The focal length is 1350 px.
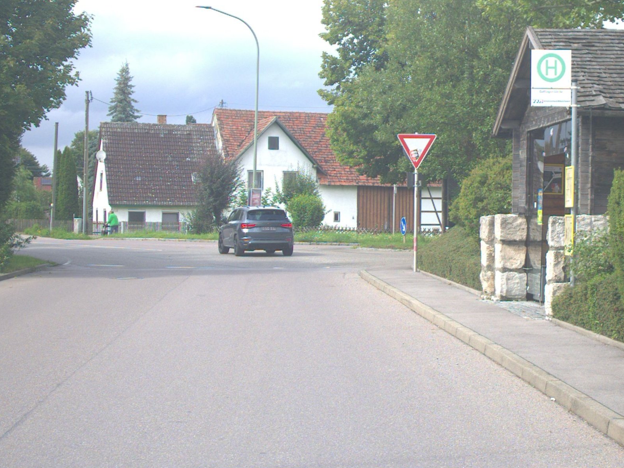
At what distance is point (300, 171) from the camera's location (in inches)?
2877

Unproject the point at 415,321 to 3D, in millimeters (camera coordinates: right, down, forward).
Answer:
(1413, 1181, 18335)

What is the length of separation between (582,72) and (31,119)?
19602 millimetres

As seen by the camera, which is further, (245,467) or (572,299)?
(572,299)

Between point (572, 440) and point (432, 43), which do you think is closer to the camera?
point (572, 440)

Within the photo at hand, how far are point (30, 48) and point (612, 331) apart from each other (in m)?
20.1

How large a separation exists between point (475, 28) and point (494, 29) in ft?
1.32

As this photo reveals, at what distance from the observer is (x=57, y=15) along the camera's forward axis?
32.4 meters

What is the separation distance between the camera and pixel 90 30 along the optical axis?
32.9m

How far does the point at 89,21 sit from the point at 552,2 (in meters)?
12.4

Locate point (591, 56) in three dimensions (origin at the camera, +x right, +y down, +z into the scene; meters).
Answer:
(3.67, -2.31, 17.64)

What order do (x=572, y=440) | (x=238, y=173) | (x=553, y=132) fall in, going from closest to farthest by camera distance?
(x=572, y=440)
(x=553, y=132)
(x=238, y=173)

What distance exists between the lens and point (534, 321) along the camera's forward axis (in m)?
16.6

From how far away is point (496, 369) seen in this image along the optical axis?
12830 millimetres

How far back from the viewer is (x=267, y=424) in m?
9.61

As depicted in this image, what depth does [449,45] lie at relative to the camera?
29.1m

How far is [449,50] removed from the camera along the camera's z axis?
2919 cm

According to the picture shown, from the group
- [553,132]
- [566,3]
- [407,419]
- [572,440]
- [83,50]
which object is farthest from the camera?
[83,50]

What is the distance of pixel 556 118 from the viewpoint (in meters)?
19.1

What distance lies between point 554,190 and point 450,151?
9756mm

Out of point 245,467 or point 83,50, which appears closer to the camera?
point 245,467

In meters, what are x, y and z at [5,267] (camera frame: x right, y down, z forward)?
(-6.93, 0.75, 30.51)

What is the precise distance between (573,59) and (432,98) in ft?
52.4
